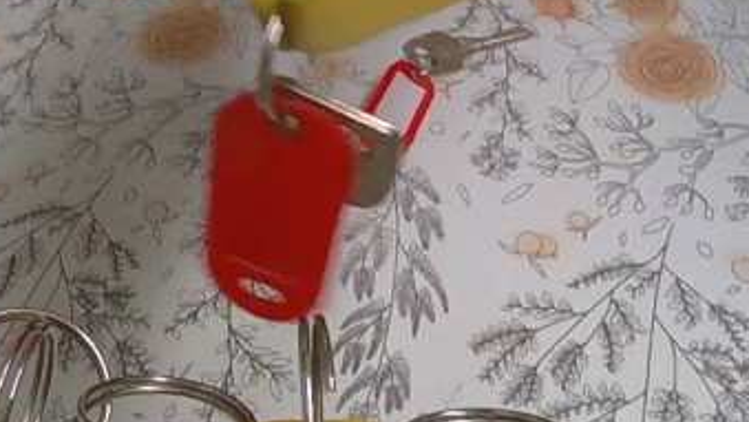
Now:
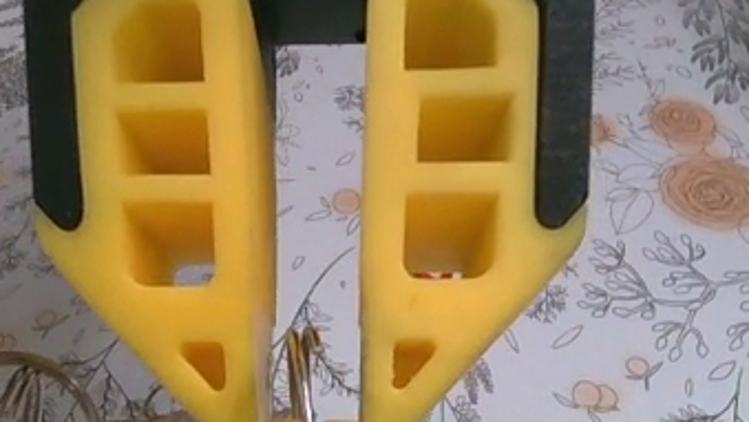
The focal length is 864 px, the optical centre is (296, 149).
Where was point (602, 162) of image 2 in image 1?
[565, 36]
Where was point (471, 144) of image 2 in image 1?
moved
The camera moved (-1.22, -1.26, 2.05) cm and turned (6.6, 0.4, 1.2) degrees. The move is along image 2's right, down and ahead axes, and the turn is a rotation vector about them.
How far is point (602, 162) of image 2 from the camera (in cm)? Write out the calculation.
Match in image 1: (565, 36)
Lens distortion: small
Corrected for the turn = (565, 36) rotated by (-6.6, -0.4, -1.2) degrees = (555, 131)
Disparity in x = 555 - 602 = -47 px
Pixels from centre = 555 - 296 = 259 px
Depth = (focal length * move right - pixels from centre * move ahead) / disparity = (864 * (-1.22) - 259 * 2.05) / (-47) = (-1054.08 - 530.95) / (-47) = -1585.03 / (-47) = 33.7 cm
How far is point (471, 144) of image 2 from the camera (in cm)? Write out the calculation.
Match in image 1: it moved, so can't triangulate
Estimated depth ≈ 10.6 cm
